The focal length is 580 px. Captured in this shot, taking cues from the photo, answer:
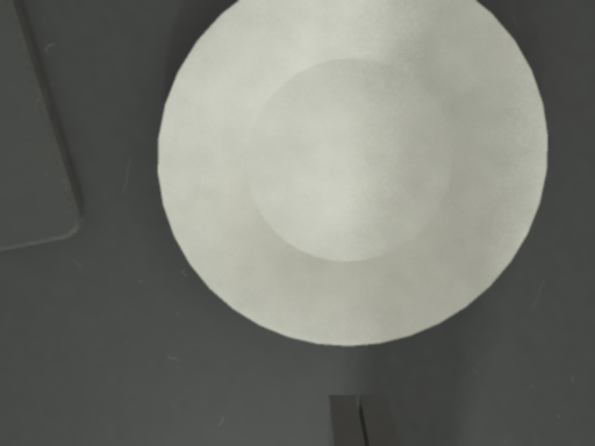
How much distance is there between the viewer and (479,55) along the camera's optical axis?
21.7 centimetres

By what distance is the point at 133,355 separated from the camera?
0.875ft

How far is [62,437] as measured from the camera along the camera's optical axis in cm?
27.9

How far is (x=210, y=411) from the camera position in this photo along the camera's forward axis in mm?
276

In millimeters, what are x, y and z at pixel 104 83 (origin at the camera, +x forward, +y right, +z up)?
(232, -77, 56)

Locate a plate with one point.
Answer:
(352, 163)

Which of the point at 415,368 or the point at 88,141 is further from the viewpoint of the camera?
the point at 415,368

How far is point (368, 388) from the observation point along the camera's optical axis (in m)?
0.273

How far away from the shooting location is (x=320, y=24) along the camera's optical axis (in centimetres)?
21.6

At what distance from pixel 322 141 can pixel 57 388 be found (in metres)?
0.169

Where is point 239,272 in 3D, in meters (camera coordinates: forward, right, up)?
(0.241, -0.024, -0.021)

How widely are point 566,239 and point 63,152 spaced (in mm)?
217

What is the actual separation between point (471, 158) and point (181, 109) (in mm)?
116

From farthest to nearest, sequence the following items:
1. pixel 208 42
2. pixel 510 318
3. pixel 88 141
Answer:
pixel 510 318 → pixel 88 141 → pixel 208 42

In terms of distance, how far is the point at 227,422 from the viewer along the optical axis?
277 mm

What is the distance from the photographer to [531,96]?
0.715ft

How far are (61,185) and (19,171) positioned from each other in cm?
1.7
